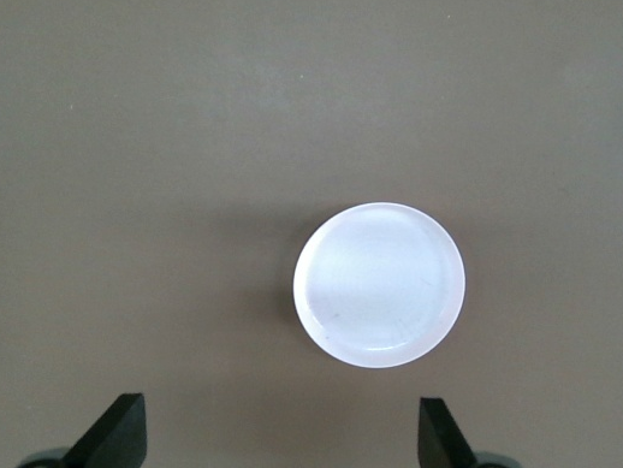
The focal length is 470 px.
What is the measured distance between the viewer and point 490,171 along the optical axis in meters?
0.500

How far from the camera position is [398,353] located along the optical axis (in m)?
0.524

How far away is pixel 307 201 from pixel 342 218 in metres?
0.042

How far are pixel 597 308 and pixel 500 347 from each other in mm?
118

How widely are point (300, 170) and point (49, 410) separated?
0.409 metres

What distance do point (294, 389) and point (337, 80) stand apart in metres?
0.350

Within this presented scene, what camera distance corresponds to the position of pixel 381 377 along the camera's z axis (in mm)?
540

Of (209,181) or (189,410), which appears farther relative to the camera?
(189,410)

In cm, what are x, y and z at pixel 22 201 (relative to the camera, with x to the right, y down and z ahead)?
(-31.3, -3.5, 50.4)

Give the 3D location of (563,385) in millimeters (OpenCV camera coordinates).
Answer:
(299, 180, 542)

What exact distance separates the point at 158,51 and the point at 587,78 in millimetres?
448

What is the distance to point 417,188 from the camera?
0.503 metres

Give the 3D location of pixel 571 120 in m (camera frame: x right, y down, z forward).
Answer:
(0.278, -0.120, 0.491)

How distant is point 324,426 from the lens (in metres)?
0.551

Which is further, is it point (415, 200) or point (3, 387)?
point (3, 387)

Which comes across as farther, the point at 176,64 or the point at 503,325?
the point at 503,325

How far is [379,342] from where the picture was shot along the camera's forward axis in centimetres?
52.8

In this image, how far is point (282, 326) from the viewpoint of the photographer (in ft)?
1.737

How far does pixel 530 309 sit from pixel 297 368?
0.276 metres

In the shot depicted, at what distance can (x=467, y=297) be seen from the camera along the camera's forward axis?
1.718ft

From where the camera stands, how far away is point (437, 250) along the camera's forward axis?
1.663ft
